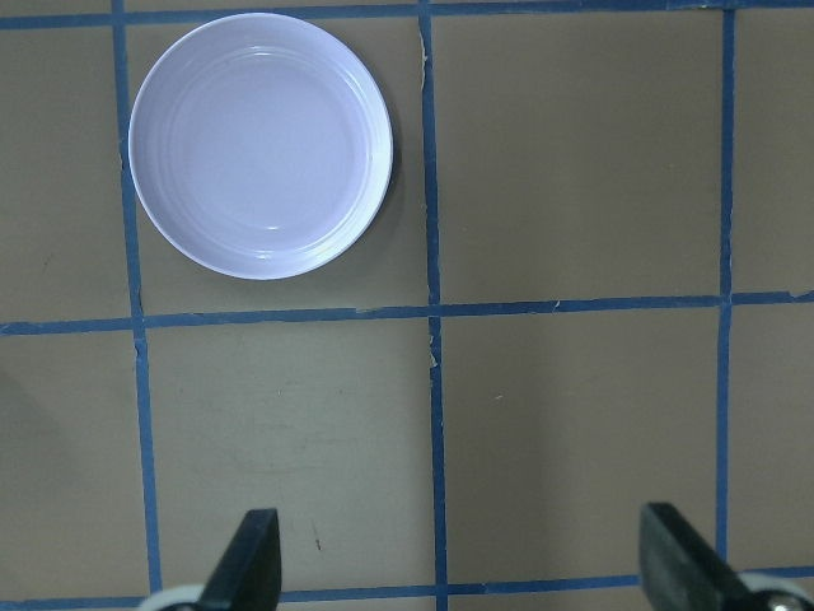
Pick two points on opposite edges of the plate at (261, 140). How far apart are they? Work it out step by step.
Real size ≈ 20.2 cm
Edge pixels: (129, 145), (392, 145)
Apparent size = 392 − 129 = 263 px
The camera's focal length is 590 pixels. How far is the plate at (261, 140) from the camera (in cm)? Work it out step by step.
Distance = focal length × real size ÷ apparent size = 590 × 20.2 ÷ 263 = 45.3 cm
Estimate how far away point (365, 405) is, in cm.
49.3
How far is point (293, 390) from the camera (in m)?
0.491
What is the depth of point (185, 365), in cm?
48.8
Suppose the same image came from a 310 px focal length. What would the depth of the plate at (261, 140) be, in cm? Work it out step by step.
Distance = focal length × real size ÷ apparent size = 310 × 20.2 ÷ 263 = 23.8 cm
